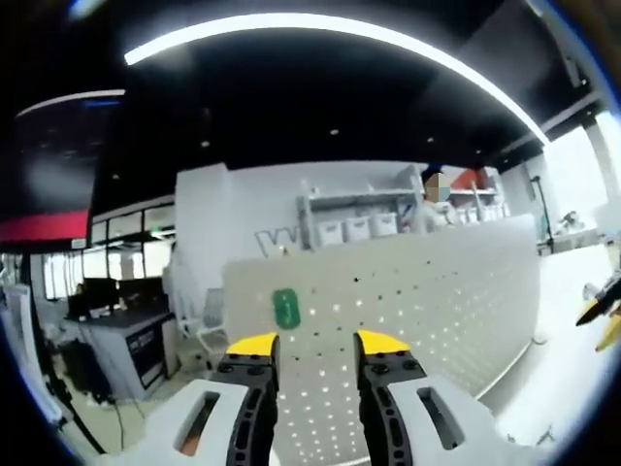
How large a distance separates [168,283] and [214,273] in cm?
60.3

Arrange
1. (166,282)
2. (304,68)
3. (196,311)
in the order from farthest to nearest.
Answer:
1. (196,311)
2. (166,282)
3. (304,68)

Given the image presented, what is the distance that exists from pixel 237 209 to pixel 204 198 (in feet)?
1.554

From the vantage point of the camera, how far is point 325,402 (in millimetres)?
192

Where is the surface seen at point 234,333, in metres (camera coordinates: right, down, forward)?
(-0.084, 0.102, 0.191)

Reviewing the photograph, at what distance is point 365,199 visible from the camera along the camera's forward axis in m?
2.546

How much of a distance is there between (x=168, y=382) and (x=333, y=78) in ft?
11.553

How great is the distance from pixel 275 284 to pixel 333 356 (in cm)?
10.4

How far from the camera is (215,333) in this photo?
173.2 cm

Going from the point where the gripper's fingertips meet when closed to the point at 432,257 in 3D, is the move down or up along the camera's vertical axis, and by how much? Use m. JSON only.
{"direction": "up", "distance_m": 0.024}

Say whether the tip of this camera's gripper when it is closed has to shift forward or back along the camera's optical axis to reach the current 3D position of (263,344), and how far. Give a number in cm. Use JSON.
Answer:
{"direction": "back", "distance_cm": 3.5}

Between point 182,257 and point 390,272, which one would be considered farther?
point 182,257

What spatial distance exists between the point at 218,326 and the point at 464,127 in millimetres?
4290

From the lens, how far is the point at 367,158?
2974 millimetres

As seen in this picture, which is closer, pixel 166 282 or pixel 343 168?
pixel 166 282

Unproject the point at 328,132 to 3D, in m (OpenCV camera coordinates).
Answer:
(0.188, -1.301, 2.333)

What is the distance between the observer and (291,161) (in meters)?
2.772

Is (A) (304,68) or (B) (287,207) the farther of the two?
(B) (287,207)

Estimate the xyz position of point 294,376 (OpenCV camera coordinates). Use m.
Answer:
(-0.021, 0.155, 0.193)

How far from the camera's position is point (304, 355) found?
0.198m

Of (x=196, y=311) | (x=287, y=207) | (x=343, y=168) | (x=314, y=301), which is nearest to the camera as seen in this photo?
(x=314, y=301)

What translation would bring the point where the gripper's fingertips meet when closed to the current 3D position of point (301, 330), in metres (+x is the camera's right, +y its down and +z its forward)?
(-0.010, 0.048, 0.077)

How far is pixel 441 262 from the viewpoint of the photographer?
9.38 inches

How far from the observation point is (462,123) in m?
2.214

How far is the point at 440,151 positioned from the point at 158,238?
5.077m

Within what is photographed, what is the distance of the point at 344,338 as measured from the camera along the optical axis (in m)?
0.207

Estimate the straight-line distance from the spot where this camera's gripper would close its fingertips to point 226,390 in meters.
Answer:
0.079
